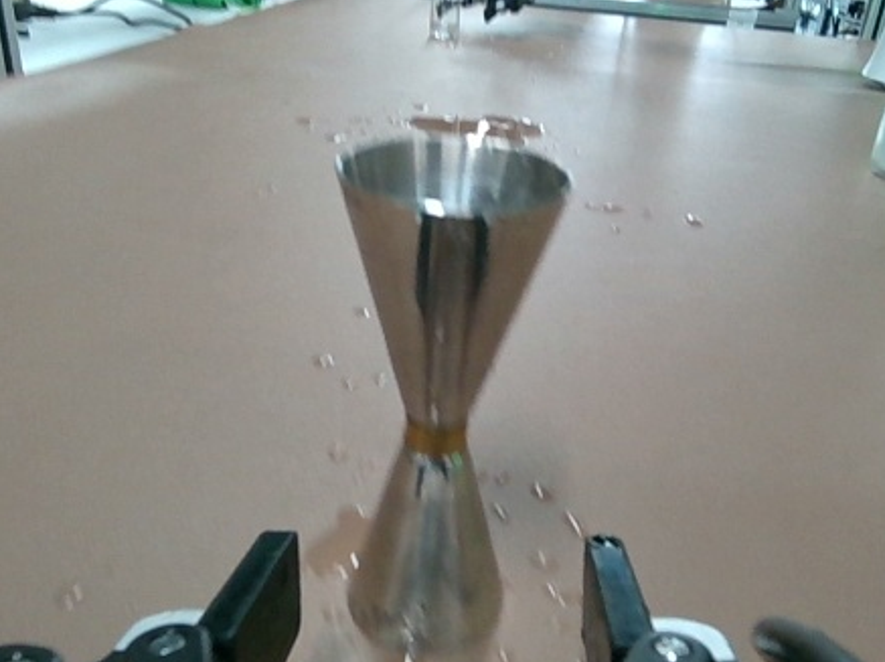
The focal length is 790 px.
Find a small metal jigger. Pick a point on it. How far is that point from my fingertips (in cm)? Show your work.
Where the fingertips would meet: pixel (438, 597), depth ≈ 16.4 cm
Small metal jigger: pixel (452, 211), depth ≈ 13.6 cm
Ahead = object depth - fingertip depth = 13.6 - 16.4 = -2.8 cm
Right of the fingertips ≈ 0.4 cm
Down from the fingertips ≈ -7.8 cm
Total distance = √(ahead² + right² + down²) = √((-2.8)² + 0.4² + (-7.8)²) = 8.3 cm
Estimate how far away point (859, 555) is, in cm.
23.5
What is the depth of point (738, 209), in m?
0.535
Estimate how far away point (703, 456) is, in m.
0.275
